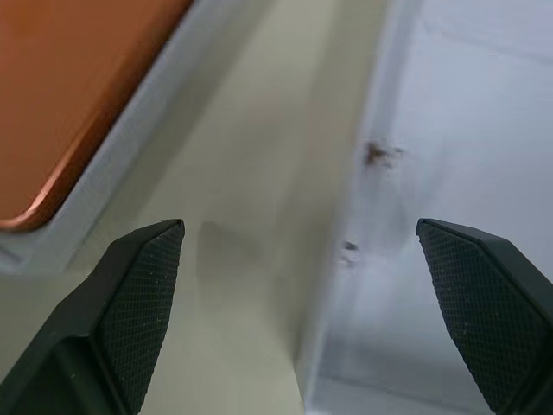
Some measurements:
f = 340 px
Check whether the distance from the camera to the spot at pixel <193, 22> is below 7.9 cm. No
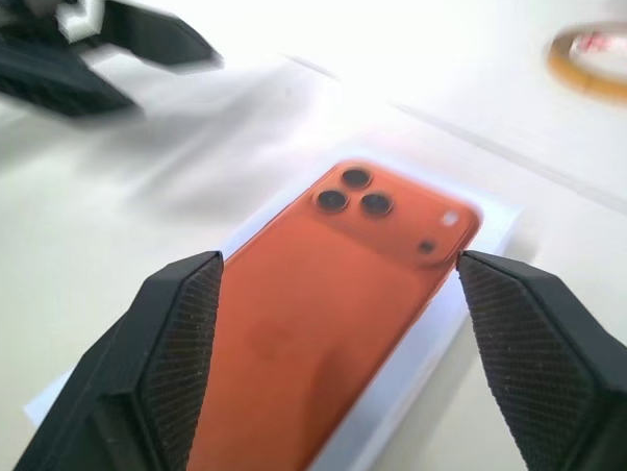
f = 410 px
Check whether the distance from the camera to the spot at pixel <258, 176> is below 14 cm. No
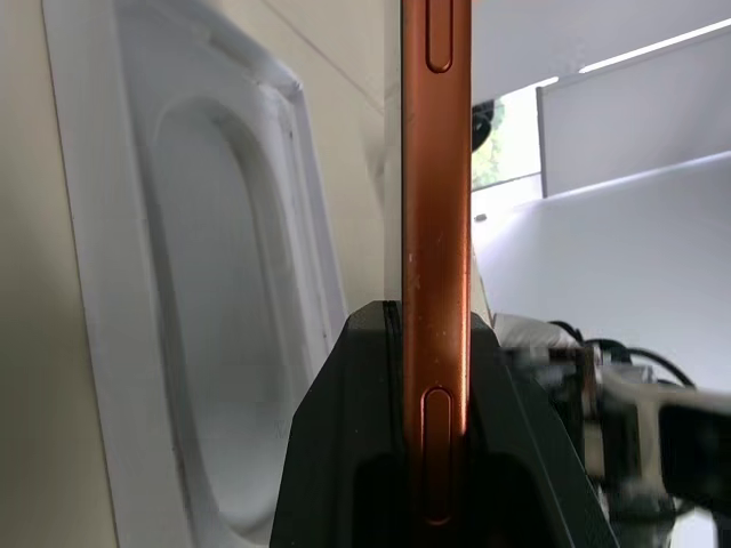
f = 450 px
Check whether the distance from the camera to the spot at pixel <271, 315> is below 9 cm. No
